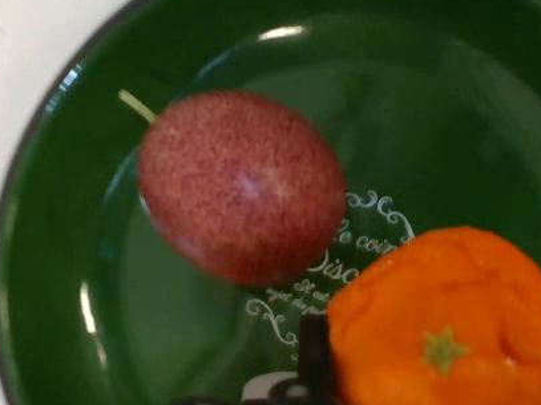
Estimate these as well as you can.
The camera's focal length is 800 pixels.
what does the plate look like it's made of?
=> glossy enamel or glazed ceramic
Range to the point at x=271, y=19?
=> 11.2 inches
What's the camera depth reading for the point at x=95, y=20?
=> 12.5 inches
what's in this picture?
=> a speckled reddish fruit with a short stem and a bright orange fruit-like item sit on a green plate with white decorative lettering.
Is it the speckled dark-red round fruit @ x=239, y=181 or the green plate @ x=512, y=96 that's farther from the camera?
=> The green plate
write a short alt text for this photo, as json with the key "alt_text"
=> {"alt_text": "a speckled red fruit and a bright orange one on a shiny green plate"}
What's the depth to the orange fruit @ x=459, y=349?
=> 6.1 inches
